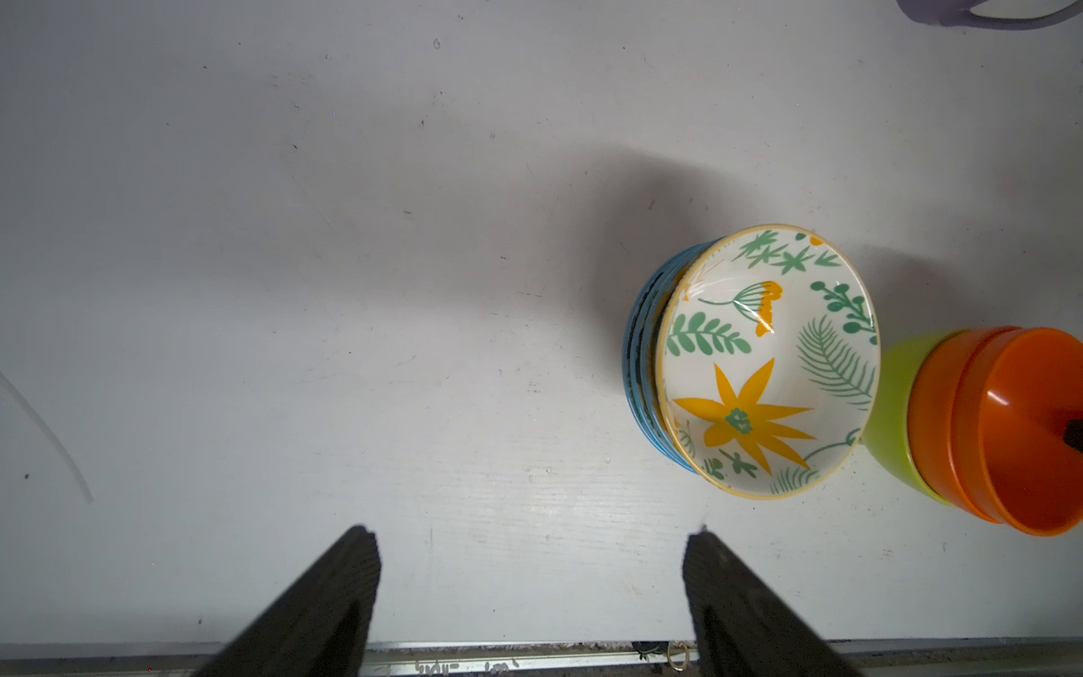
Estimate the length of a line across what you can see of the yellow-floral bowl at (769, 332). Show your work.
Real size ≈ 12.1 cm
Edge pixels: (757, 498), (777, 225)
Size in the image = sqrt((777 - 757)^2 + (498 - 225)^2) = 274 px
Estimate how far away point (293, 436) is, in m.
0.219
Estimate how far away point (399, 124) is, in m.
0.231
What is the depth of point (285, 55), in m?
0.218
